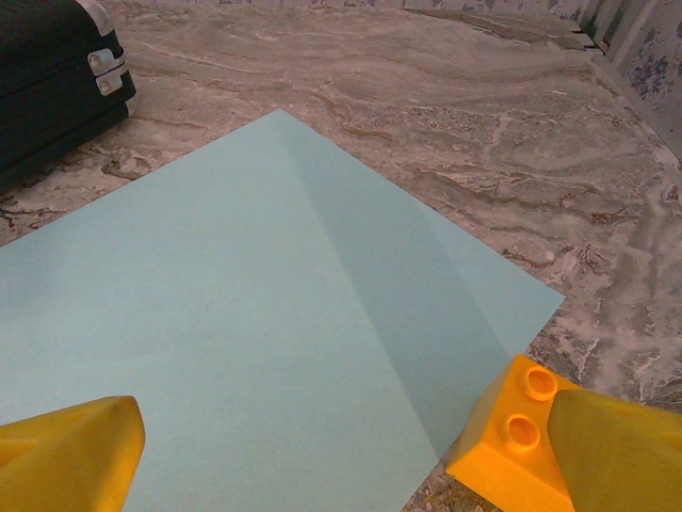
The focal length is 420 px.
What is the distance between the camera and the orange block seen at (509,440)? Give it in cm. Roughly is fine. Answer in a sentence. The camera's distance to the orange block seen at (509,440) comes out to 11cm.
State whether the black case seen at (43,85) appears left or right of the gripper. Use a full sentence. In this image, the black case seen at (43,85) sits on the gripper's left.
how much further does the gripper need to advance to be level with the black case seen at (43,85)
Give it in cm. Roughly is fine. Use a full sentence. Along where the gripper points, the separation between its tips and the black case seen at (43,85) is 14cm.
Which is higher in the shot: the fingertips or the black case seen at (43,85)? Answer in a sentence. In the shot, the black case seen at (43,85) appears higher than the fingertips.
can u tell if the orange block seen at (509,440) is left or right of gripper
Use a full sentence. With the gripper as reference, the orange block seen at (509,440) sits to the right.
